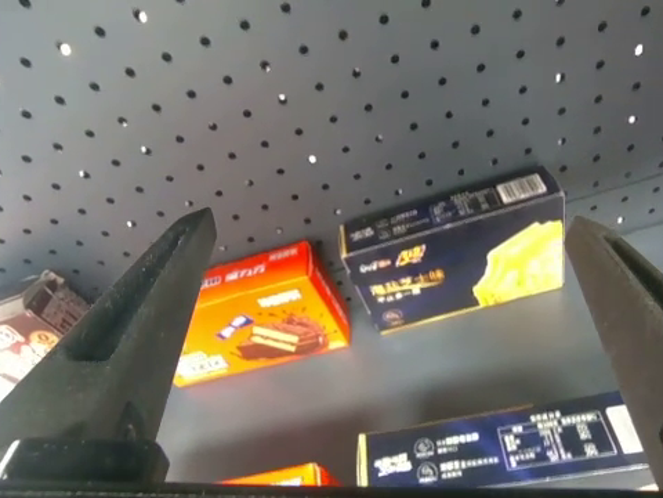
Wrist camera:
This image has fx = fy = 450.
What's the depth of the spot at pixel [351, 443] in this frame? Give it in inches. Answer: 13.4
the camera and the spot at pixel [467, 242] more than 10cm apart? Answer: yes
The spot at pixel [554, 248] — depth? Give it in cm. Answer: 33.0
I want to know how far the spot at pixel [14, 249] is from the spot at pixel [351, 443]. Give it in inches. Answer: 12.1
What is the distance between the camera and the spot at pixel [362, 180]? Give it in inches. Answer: 13.3
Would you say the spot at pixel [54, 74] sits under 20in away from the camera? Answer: yes
